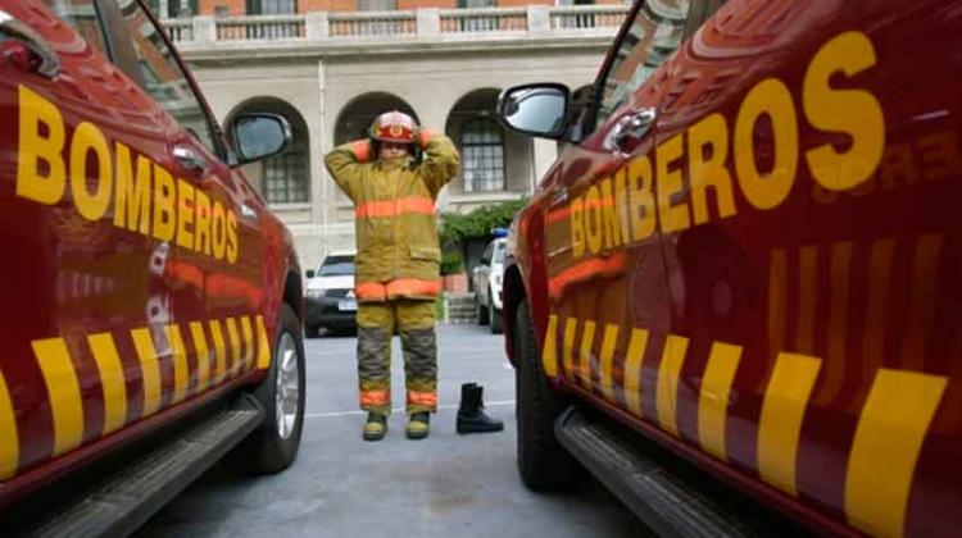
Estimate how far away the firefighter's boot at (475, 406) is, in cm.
539.1
